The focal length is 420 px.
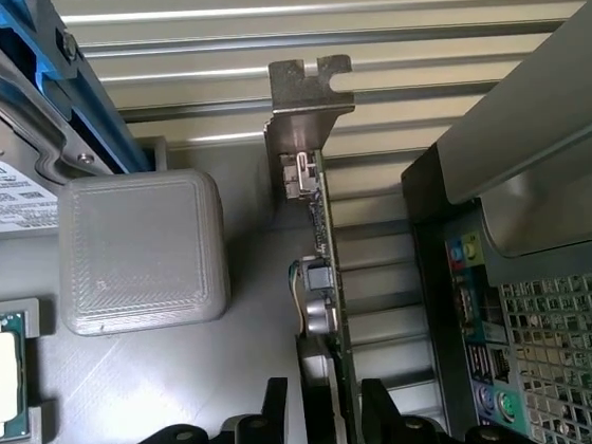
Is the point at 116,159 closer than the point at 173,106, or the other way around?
the point at 116,159

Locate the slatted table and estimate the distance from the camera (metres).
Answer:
(275, 31), 0.251 metres

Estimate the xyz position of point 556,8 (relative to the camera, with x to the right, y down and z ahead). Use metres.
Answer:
(0.175, -0.143, 0.282)

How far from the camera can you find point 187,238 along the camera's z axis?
72mm

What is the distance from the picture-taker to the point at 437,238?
0.21m

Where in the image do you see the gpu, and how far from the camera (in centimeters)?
(325, 233), 13.3 centimeters

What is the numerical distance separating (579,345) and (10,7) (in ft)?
0.58

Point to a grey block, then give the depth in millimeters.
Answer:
(142, 248), 70 millimeters

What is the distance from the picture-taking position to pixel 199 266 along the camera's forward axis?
0.232 feet

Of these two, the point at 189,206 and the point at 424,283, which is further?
the point at 424,283

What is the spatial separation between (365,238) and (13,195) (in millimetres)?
161

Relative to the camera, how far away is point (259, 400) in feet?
0.65

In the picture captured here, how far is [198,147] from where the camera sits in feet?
0.75

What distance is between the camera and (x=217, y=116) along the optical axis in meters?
0.23

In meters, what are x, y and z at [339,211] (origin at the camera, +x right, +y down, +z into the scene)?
(0.024, -0.005, 0.229)

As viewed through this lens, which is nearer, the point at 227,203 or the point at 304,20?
the point at 227,203

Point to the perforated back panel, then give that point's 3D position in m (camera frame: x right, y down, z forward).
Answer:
(560, 336), at (0.093, 0.040, 0.144)

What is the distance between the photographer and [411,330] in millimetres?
218

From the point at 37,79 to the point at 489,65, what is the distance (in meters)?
0.26

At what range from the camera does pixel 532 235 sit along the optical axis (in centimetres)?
15.5

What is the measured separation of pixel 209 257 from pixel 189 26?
216 mm
